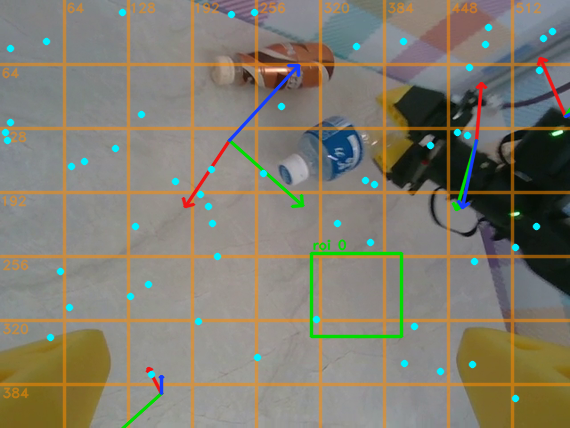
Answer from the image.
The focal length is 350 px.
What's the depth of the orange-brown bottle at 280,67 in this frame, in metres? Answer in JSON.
{"result_m": 0.432}
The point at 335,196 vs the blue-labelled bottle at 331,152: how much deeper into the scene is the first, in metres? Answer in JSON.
{"result_m": 0.123}
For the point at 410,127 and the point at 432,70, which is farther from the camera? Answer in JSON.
{"result": "point at 432,70"}
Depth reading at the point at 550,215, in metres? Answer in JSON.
{"result_m": 0.332}
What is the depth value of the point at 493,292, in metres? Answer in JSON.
{"result_m": 0.661}
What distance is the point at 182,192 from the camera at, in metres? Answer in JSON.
{"result_m": 0.366}
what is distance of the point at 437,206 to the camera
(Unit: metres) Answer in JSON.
{"result_m": 0.634}
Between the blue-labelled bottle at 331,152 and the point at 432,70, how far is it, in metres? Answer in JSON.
{"result_m": 0.468}
